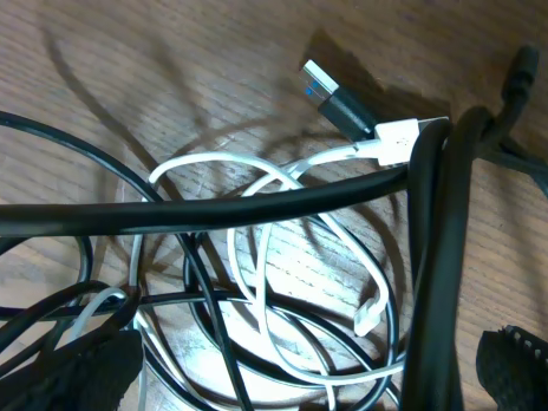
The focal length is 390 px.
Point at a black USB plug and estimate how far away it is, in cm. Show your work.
Pixel: (346, 112)
Edges: (301, 70), (372, 137)
Size in pixels = sqrt((372 - 301)^2 + (137 - 70)^2) = 98 px
True size ≈ 3.4 cm
Distance = focal length * true size / size in pixels = 390 * 3.4 / 98 = 13.5 cm
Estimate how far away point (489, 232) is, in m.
0.145
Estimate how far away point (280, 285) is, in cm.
16.2
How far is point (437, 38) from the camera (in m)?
0.125
